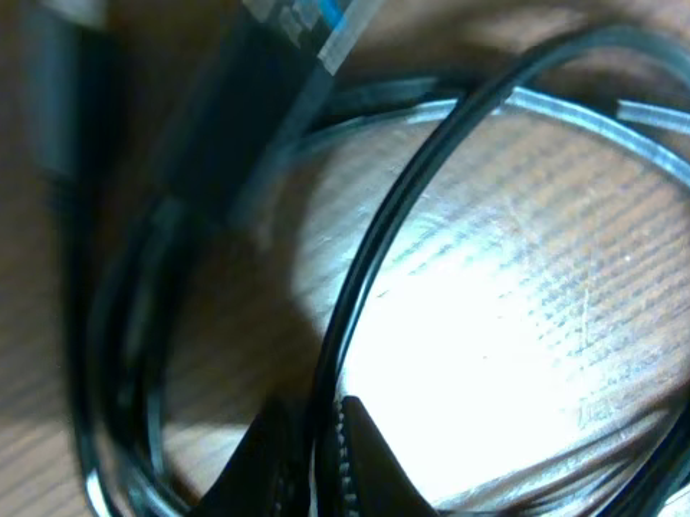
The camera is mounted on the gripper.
[INFO] viewer distance to the spot at (29, 484): 9.0 cm
[INFO] farther from camera (the spot at (597, 466) vs the spot at (502, 142)): the spot at (597, 466)
[INFO] viewer distance to the spot at (532, 210): 9.1 cm
[INFO] the spot at (467, 267) depth estimate: 9.3 cm
[INFO] sensor-to-spot at (114, 295) distance: 7.9 cm
[INFO] the spot at (496, 56) observed depth: 7.9 cm
[INFO] direct distance the spot at (29, 484)–the spot at (114, 295): 4.8 cm
[INFO] 3D distance between the spot at (502, 142) and the spot at (532, 210): 1.5 cm
